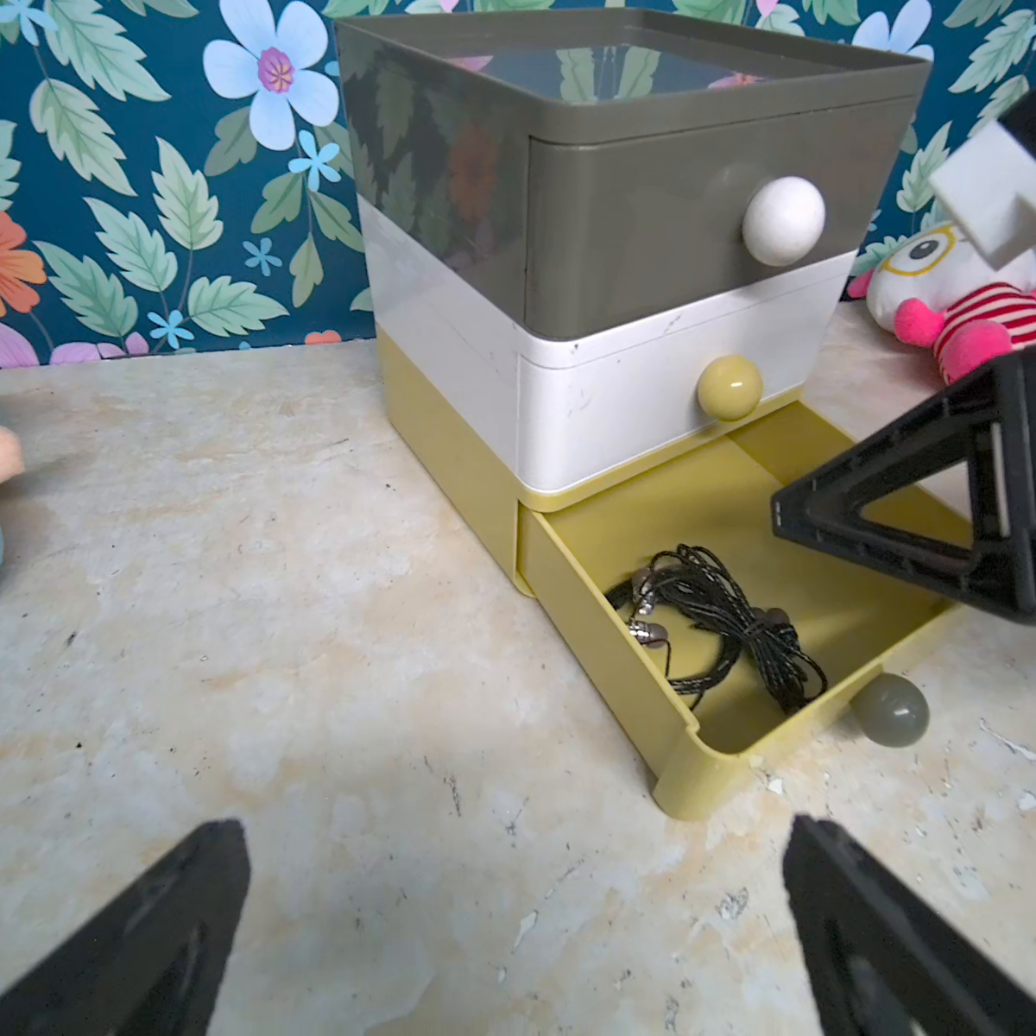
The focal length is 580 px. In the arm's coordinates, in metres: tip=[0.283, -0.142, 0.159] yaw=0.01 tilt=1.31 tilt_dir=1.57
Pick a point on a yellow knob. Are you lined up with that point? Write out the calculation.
Yellow knob: at (729, 382)
Spot straight below the gripper: (507, 1034)
Gap right in the image ≈ 0.093 m
Gap up in the image ≈ 0.196 m
Image right, in the arm's axes = (cos(yaw), sin(yaw)) = (cos(0.01), sin(0.01)) = (1.000, 0.010)
Image up, in the arm's axes = (-sin(yaw), cos(yaw)) = (-0.010, 1.000)
Move = gap right × image right + gap up × image up = 0.093 × (1.000, 0.010) + 0.196 × (-0.010, 1.000) = (0.091, 0.197) m
Goal = tip + move = (0.283, -0.142) + (0.091, 0.197) = (0.374, 0.055) m
Length of the move = √(0.091² + 0.197²) = 0.217 m
Lined up (within 0.02 m)? 0.217 ≥ 0.02, so no
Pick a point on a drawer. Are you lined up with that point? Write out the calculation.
Drawer: at (574, 570)
Spot straight below the gripper: (507, 1034)
Gap right in the image ≈ 0.024 m
Gap up in the image ≈ 0.142 m
Image right, in the arm's axes = (cos(yaw), sin(yaw)) = (cos(0.01), sin(0.01)) = (1.000, 0.010)
Image up, in the arm's axes = (-sin(yaw), cos(yaw)) = (-0.010, 1.000)
Move = gap right × image right + gap up × image up = 0.024 × (1.000, 0.010) + 0.142 × (-0.010, 1.000) = (0.023, 0.142) m
Goal = tip + move = (0.283, -0.142) + (0.023, 0.142) = (0.306, 0.000) m
Length of the move = √(0.023² + 0.142²) = 0.144 m
Lined up (within 0.02 m)? 0.144 ≥ 0.02, so no
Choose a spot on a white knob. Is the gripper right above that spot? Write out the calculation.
White knob: at (787, 206)
Spot straight below the gripper: (507, 1034)
Gap right in the image ≈ 0.093 m
Gap up in the image ≈ 0.190 m
Image right, in the arm's axes = (cos(yaw), sin(yaw)) = (cos(0.01), sin(0.01)) = (1.000, 0.010)
Image up, in the arm's axes = (-sin(yaw), cos(yaw)) = (-0.010, 1.000)
Move = gap right × image right + gap up × image up = 0.093 × (1.000, 0.010) + 0.190 × (-0.010, 1.000) = (0.091, 0.191) m
Goal = tip + move = (0.283, -0.142) + (0.091, 0.191) = (0.374, 0.049) m
Length of the move = √(0.091² + 0.191²) = 0.212 m
Lined up (within 0.02 m)? 0.212 ≥ 0.02, so no
